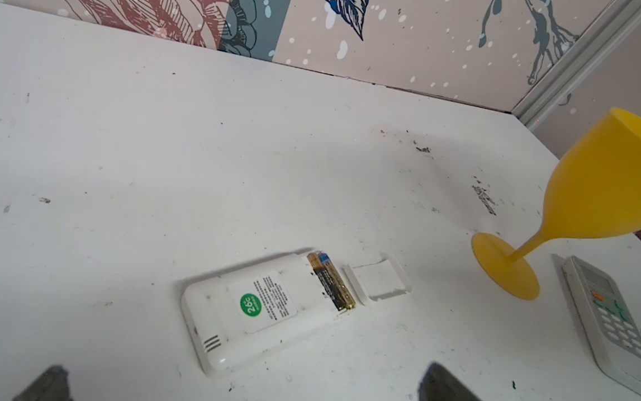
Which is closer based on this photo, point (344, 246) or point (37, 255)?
point (37, 255)

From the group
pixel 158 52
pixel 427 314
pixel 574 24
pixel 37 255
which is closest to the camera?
pixel 37 255

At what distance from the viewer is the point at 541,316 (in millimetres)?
428

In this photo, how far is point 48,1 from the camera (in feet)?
1.265

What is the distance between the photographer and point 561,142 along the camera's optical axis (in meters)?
0.828

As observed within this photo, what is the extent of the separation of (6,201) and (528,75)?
869mm

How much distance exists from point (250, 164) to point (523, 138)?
1.884ft

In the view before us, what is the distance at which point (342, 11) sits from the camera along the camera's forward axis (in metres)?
0.562

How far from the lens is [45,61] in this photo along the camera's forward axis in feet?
1.033

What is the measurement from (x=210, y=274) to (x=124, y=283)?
0.199 ft

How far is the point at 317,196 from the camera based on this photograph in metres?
0.383

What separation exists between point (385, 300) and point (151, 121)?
0.258 meters

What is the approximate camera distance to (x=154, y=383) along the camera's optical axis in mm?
209

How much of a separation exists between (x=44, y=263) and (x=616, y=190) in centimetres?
42.5

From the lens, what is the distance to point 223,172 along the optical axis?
339mm

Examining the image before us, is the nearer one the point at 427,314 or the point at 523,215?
the point at 427,314

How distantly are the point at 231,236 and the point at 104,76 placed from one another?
210mm

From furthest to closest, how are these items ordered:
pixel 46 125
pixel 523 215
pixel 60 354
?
1. pixel 523 215
2. pixel 46 125
3. pixel 60 354

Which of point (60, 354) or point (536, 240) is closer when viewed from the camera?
point (60, 354)

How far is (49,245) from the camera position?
0.220 m

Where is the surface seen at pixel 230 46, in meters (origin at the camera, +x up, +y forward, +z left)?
(0.212, 0.524, 0.133)

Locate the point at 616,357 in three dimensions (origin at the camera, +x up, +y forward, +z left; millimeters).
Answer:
(-128, 416, -257)

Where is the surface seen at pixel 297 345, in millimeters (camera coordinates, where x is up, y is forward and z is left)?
(-92, 271, 19)
